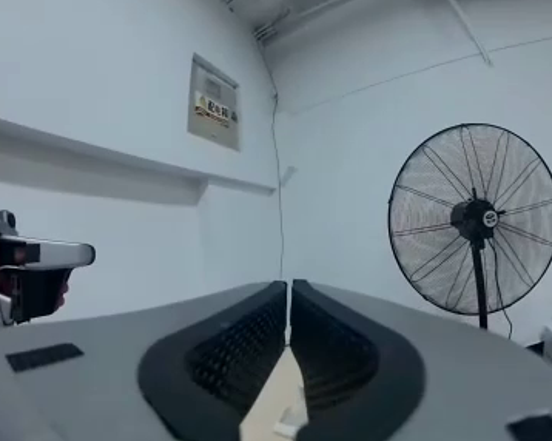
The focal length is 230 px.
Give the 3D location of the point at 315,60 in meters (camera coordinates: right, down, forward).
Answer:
(0.334, -1.398, 1.733)

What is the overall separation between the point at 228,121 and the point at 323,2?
158.3 cm

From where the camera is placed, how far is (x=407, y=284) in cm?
145.7

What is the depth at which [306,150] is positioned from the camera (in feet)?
5.944

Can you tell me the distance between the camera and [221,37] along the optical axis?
141.1cm

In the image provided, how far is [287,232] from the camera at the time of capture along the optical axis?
1.908 metres

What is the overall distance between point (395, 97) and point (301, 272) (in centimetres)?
151.9

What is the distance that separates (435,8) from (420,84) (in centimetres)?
78.0

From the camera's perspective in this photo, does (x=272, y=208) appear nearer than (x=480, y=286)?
No

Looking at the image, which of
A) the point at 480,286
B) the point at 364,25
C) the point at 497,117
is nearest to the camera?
the point at 480,286

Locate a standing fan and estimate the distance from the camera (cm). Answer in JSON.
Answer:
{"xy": [475, 219], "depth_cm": 76.3}

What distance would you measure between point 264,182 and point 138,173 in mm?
874

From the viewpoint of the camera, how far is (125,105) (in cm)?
84.1

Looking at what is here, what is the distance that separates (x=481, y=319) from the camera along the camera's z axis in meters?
0.812

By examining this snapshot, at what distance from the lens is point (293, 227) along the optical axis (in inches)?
74.07

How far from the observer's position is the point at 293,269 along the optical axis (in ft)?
6.183

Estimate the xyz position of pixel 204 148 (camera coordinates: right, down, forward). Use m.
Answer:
(-0.402, -0.384, 1.229)

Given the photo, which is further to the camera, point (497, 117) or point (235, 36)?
point (235, 36)
